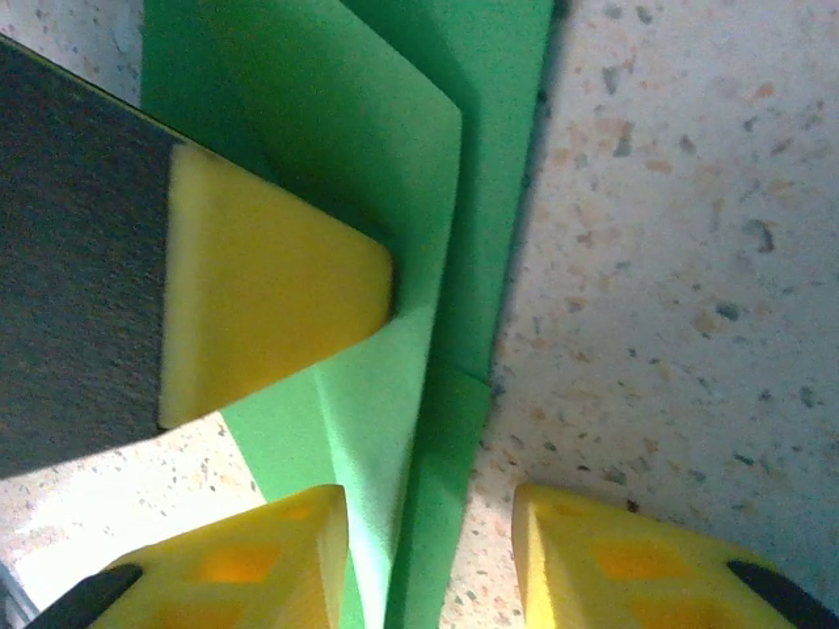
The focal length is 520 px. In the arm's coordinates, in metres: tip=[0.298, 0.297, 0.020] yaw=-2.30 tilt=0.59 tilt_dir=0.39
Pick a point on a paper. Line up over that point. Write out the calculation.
Paper: pixel (426, 197)
Where the gripper would land: (451, 489)
Gap right in the picture ≈ -0.003 m
Gap up in the picture ≈ 0.055 m
Picture right, in the arm's axes = (cos(yaw), sin(yaw)) = (cos(-2.30), sin(-2.30)) = (-0.666, -0.746)
Picture up, in the arm's axes = (-sin(yaw), cos(yaw)) = (0.746, -0.666)
Move = gap right × picture right + gap up × picture up = -0.003 × (-0.666, -0.746) + 0.055 × (0.746, -0.666) = (0.043, -0.034) m
Goal = tip + move = (0.298, 0.297) + (0.043, -0.034) = (0.341, 0.263) m
Distance to move = √(0.043² + (-0.034)²) = 0.055 m
Already lined up (within 0.02 m)? 0.055 ≥ 0.02, so no
